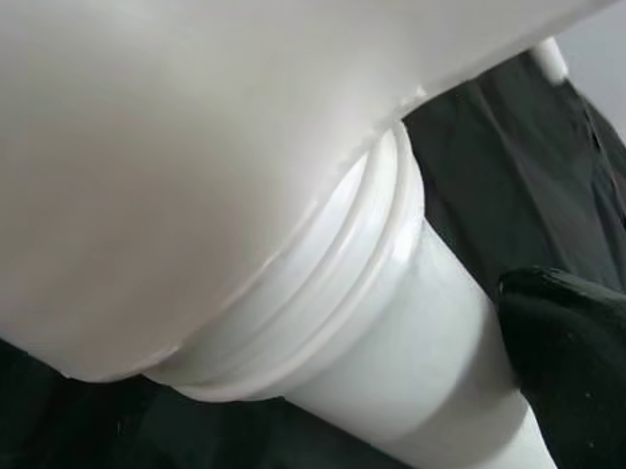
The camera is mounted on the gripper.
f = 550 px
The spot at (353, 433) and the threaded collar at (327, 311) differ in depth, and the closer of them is the threaded collar at (327, 311).
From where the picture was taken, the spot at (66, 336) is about 6.0 centimeters away.
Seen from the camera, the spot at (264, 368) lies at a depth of 6.0 centimeters.
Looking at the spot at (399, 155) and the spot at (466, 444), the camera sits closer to the spot at (399, 155).
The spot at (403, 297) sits 6.8 centimeters from the camera.
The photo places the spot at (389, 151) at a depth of 6.2 centimeters.
